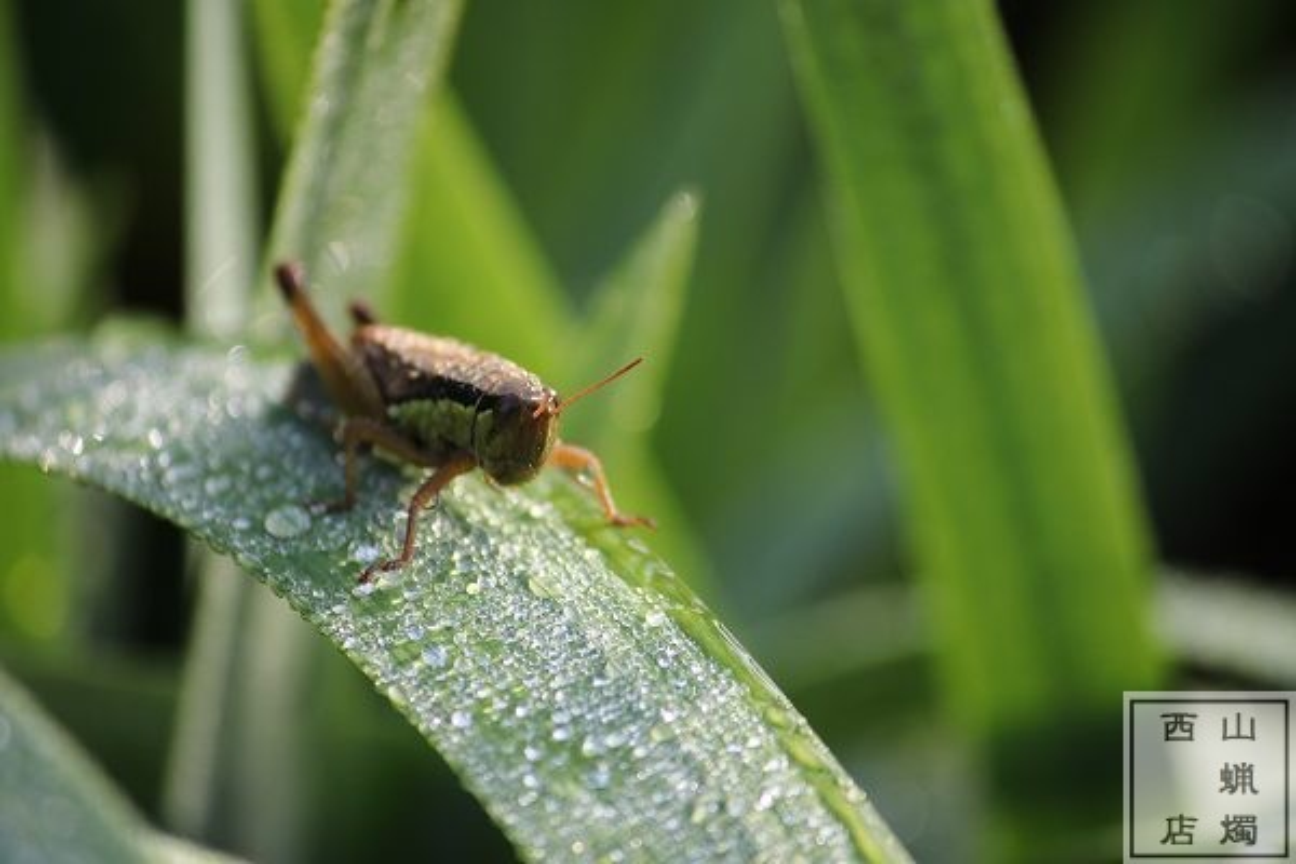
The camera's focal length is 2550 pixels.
(1) depth check: pixel (x=1238, y=528) beyond the brown and green grasshopper at (x=439, y=407)? Return a boolean.
Solution: True
(2) depth check: pixel (x=221, y=309) beyond pixel (x=165, y=361)? Return a boolean.
Solution: True
(3) Tell me if pixel (x=1042, y=335) is nearer to the camera than 5.8cm. Return a boolean.
Solution: False
(4) Can you measure pixel (x=1042, y=335) to the brown and green grasshopper at (x=439, y=407)?
Solution: Approx. 2.7cm
